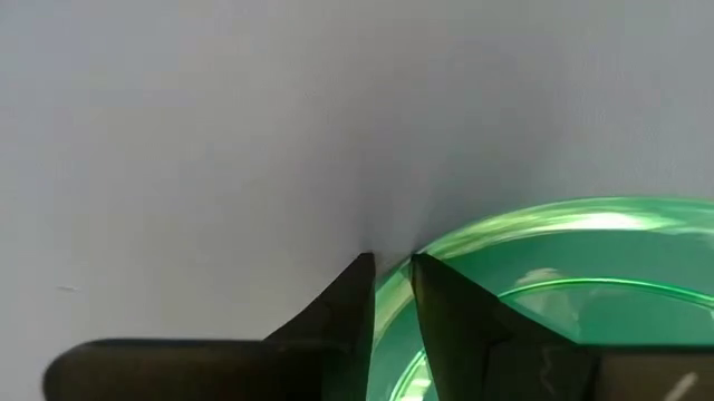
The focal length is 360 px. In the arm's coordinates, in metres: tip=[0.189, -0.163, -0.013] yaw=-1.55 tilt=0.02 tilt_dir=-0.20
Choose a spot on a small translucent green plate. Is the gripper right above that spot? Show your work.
Small translucent green plate: pixel (558, 277)
Spot straight below the gripper: (393, 267)
Offset right in the image ≈ 0.050 m
Offset up in the image ≈ -0.003 m
Image right, in the arm's axes = (cos(yaw), sin(yaw)) = (cos(-1.55), sin(-1.55)) = (0.021, -1.000)
Image up, in the arm's axes = (-sin(yaw), cos(yaw)) = (1.000, 0.021)
Move = offset right × image right + offset up × image up = 0.050 × (0.021, -1.000) + (-0.003) × (1.000, 0.021) = (-0.002, -0.050) m
Goal = tip + move = (0.189, -0.163) + (-0.002, -0.050) = (0.187, -0.213) m
Length of the move = √((-0.002)² + (-0.050)²) = 0.050 m
Lined up (within 0.02 m)? 0.050 ≥ 0.02, so no
